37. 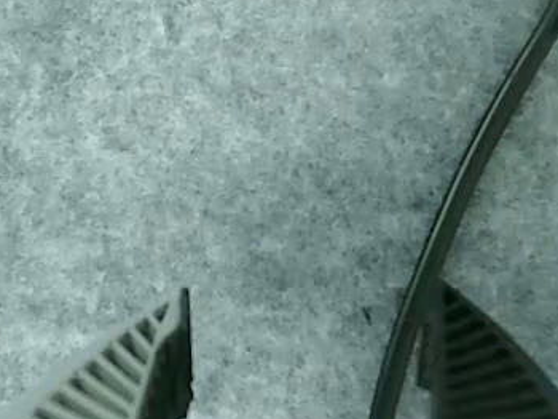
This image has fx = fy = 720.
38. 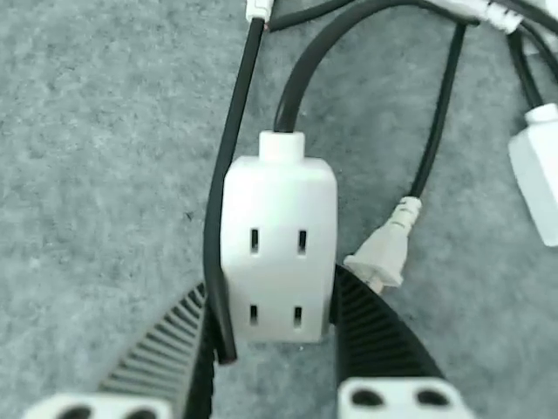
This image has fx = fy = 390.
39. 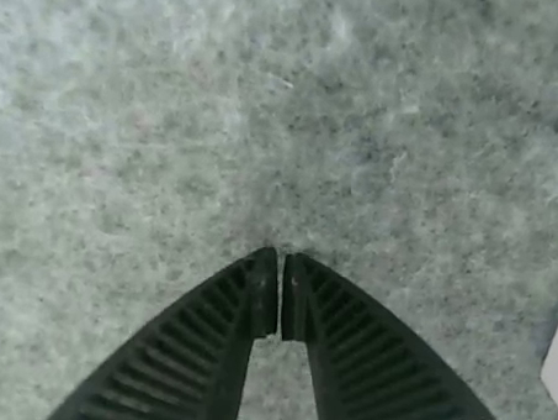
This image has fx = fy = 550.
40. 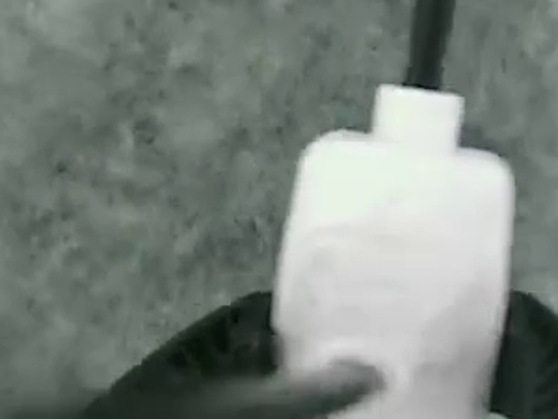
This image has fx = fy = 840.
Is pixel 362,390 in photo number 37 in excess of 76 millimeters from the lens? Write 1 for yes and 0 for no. 1
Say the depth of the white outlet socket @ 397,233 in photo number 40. 114 millimeters
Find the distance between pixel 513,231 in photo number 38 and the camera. 172 millimeters
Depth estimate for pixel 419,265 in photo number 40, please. 114 millimeters
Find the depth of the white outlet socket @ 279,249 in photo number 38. 107 millimeters
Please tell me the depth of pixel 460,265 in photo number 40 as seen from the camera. 113 millimeters
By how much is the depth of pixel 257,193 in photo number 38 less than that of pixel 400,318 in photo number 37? 53 millimeters
